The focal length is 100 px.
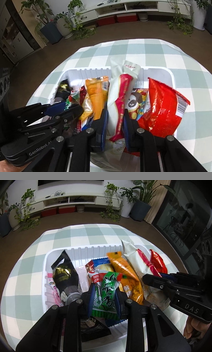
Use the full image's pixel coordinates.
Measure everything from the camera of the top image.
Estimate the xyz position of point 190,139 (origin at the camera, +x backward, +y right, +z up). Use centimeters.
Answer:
(-10.4, 14.2, -9.2)

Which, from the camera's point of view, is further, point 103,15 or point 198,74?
point 103,15

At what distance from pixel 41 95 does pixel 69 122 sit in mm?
226

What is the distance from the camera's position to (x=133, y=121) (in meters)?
0.087

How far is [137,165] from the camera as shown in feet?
0.378

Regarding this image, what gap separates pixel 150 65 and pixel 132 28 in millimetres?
1295

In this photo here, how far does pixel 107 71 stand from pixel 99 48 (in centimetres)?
14.6

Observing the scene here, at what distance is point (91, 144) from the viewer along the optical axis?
0.218ft

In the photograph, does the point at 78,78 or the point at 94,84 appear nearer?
the point at 94,84

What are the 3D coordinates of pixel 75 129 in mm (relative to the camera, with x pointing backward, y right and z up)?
(-151, -53, -72)

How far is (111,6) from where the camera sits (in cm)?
131.8

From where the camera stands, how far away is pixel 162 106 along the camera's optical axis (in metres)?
0.103

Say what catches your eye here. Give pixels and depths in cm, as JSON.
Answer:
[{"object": "long white-and-red packet", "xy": [122, 91], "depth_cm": 10.5}, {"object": "red bag", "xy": [162, 104], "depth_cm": 10.4}]

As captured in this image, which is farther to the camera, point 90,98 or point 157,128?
point 90,98

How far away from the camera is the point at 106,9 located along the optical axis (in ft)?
4.514

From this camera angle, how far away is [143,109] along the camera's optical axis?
14.8 centimetres

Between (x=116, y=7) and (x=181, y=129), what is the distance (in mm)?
1866

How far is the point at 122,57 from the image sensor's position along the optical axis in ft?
0.858
